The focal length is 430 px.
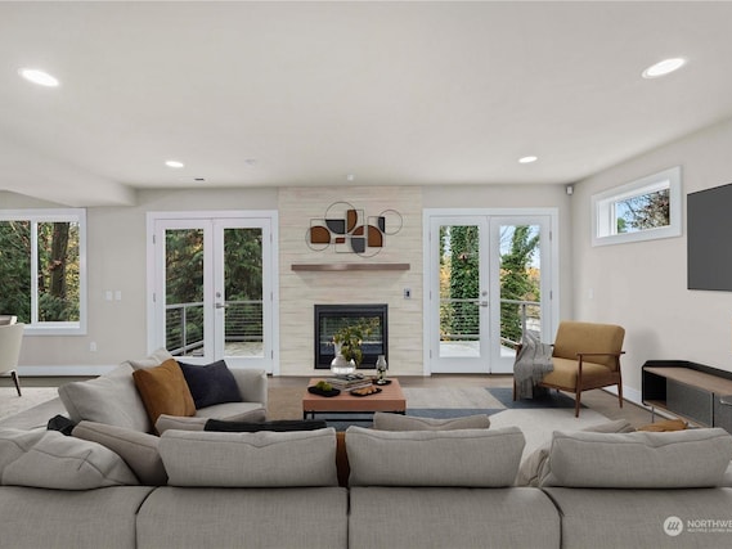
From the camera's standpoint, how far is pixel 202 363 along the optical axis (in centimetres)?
560

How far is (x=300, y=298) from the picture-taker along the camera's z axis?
18.2ft

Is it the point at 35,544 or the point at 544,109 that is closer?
the point at 35,544

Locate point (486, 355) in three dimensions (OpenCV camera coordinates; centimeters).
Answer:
(157, 106, 567)

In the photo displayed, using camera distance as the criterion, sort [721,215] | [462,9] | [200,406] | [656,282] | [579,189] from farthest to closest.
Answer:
1. [579,189]
2. [656,282]
3. [721,215]
4. [200,406]
5. [462,9]

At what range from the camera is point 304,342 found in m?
5.54

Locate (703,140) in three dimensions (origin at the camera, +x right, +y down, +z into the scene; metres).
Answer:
(2.71, -1.08, 3.59)

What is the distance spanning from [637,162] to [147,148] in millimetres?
4707

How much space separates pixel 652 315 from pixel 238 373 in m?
3.82

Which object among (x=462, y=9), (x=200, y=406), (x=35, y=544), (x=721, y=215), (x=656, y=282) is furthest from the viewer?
(x=656, y=282)

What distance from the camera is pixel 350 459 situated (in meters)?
1.34

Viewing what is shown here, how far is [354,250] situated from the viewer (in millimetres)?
5557

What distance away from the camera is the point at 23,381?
5.18m

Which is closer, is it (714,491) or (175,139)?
(714,491)

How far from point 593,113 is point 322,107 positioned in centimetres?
196

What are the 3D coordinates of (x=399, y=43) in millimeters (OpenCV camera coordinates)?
(164, -1161, 2162)

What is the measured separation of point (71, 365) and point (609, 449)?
625cm

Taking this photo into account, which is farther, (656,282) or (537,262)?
(537,262)

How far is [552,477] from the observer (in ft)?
4.47

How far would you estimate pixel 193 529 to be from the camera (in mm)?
1201

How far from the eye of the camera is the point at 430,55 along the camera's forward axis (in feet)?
7.52

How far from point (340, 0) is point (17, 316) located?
20.0 feet

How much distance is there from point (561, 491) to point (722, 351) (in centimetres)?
301
